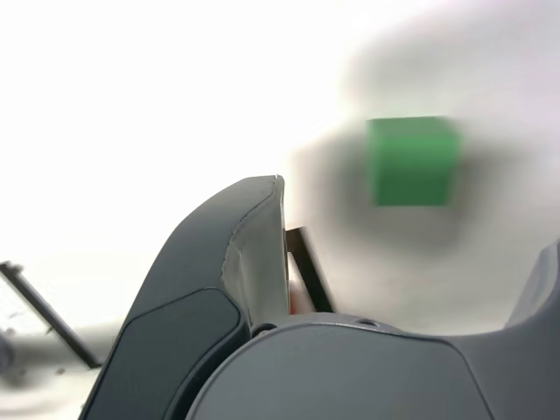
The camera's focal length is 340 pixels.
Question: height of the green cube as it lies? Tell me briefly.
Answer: As it sits, the green cube is 3.6 cm tall.

